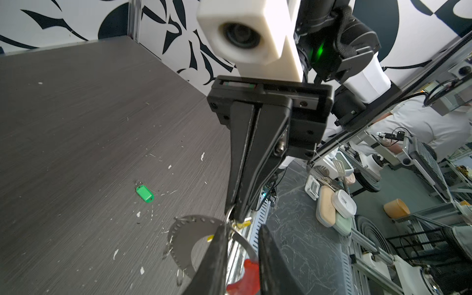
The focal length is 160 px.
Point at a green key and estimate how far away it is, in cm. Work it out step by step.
Pixel: (143, 191)
Edge pixels: (137, 186), (152, 200)
Size in the image = sqrt((152 - 137)^2 + (200 - 186)^2) = 21 px
Physical size: about 5.0 cm
Distance from the camera = focal length * physical size / size in the image = 160 * 5.0 / 21 = 38.1 cm
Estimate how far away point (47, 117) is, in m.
0.40
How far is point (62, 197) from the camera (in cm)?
33.2
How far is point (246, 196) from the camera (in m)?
0.11
